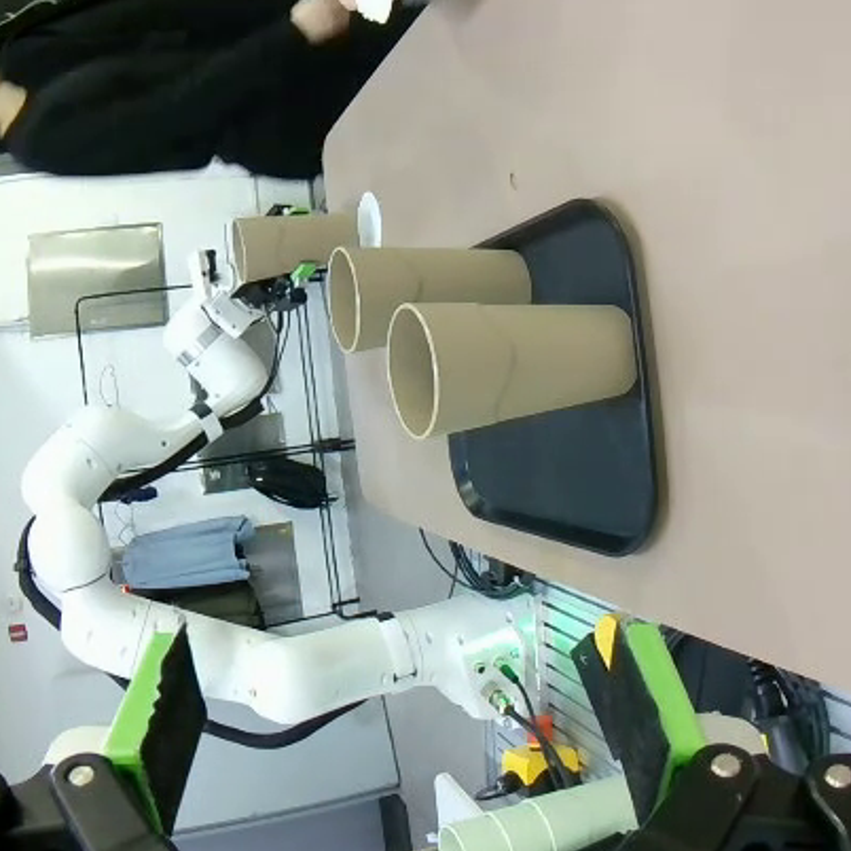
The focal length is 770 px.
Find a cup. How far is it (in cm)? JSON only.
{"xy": [471, 367], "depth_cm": 45.1}
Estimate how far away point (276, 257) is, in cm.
96.2
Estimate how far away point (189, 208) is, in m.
4.24
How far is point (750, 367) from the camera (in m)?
0.41
